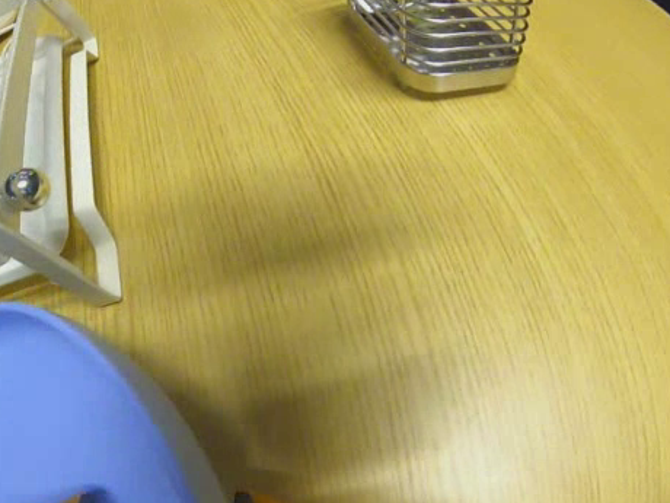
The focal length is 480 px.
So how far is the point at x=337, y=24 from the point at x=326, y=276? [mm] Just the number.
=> 206
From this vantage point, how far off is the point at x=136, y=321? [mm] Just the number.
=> 198
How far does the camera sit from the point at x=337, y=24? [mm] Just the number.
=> 290
